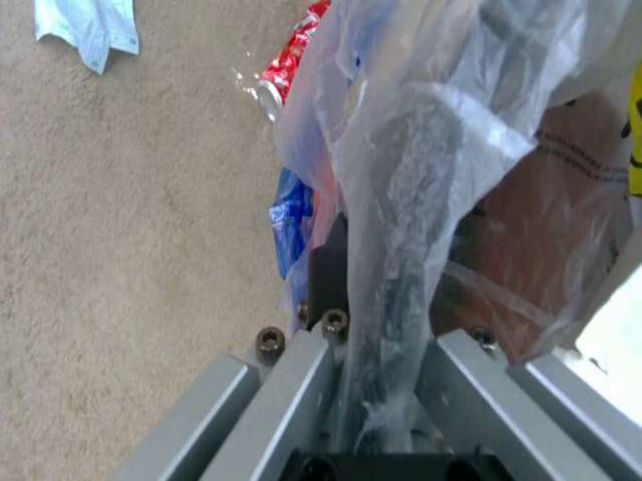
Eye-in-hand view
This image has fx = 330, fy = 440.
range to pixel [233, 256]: 45.1 cm
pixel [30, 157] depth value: 38.5 cm
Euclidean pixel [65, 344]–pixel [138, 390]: 9.4 cm
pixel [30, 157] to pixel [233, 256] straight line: 25.1 cm
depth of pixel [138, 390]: 41.1 cm
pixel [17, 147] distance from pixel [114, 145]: 10.3 cm
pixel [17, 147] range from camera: 38.3 cm
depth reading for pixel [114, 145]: 40.4 cm
